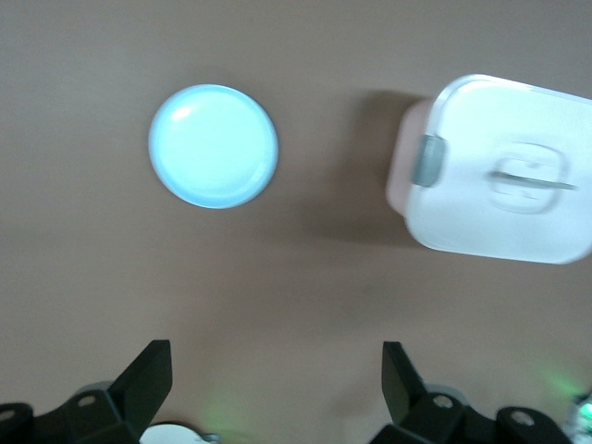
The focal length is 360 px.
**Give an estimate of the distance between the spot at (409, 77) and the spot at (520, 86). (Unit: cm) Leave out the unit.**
18

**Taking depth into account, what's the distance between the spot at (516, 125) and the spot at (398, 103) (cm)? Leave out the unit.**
19

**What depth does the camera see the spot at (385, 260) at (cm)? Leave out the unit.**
67

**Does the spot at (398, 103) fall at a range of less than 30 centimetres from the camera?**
No

